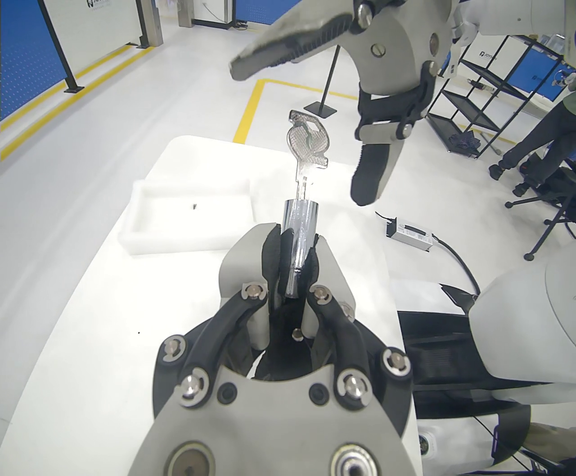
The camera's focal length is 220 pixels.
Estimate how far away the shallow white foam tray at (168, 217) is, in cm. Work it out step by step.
Real size ≈ 25.1 cm
Opposite edges: (126, 217), (252, 216)
Apparent size = √((252 - 126)² + (217 - 216)²) = 126 px
Distance = focal length · real size / apparent size = 220 · 25.1 / 126 = 43.8 cm
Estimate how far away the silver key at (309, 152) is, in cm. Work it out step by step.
Real size ≈ 1.9 cm
Opposite edges: (294, 155), (327, 150)
Apparent size = √((327 - 294)² + (155 - 150)²) = 33 px
Distance = focal length · real size / apparent size = 220 · 1.9 / 33 = 12.7 cm
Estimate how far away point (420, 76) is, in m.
0.112
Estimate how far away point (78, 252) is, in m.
1.030
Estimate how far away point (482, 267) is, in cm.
136.8
